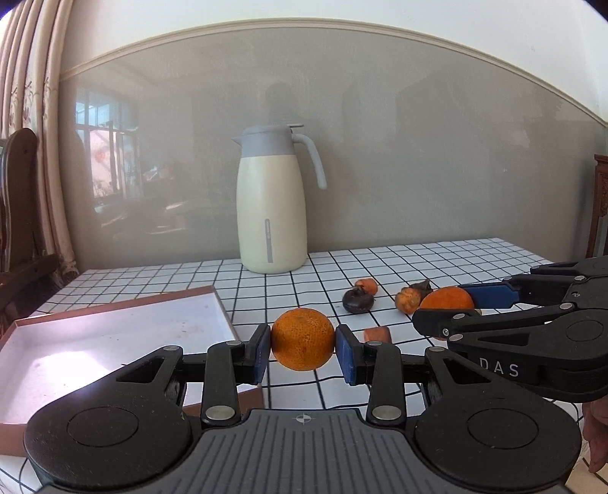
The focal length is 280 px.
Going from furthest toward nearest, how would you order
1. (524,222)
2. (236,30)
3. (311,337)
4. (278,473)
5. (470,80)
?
1. (524,222)
2. (470,80)
3. (236,30)
4. (311,337)
5. (278,473)

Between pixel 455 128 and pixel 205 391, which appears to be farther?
pixel 455 128

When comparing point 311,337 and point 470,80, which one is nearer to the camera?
point 311,337

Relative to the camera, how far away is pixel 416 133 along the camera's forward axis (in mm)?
609

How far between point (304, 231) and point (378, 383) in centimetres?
48.5

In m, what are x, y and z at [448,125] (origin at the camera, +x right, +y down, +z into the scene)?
(0.375, -0.356, 0.609)

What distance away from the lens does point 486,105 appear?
596 mm

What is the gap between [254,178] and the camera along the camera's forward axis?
47.9 cm

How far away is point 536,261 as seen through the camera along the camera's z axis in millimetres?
513

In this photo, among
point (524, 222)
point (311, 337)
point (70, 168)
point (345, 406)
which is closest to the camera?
point (311, 337)

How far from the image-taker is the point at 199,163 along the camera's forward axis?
1.897 ft

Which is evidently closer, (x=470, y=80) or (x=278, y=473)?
(x=278, y=473)

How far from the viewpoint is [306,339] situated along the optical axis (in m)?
0.14

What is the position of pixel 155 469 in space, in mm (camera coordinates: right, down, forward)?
(-29, 40, 38)

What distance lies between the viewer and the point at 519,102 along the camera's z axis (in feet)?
1.95

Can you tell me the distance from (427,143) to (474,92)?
24.4 centimetres

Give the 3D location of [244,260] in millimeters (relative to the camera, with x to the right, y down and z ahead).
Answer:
(-115, -6, 542)

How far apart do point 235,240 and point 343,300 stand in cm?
34.7

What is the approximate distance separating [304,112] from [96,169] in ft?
1.73

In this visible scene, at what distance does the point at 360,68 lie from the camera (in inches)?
21.47

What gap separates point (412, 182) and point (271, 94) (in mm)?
396

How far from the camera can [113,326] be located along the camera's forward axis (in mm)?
320

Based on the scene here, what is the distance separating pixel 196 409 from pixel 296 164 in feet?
1.46
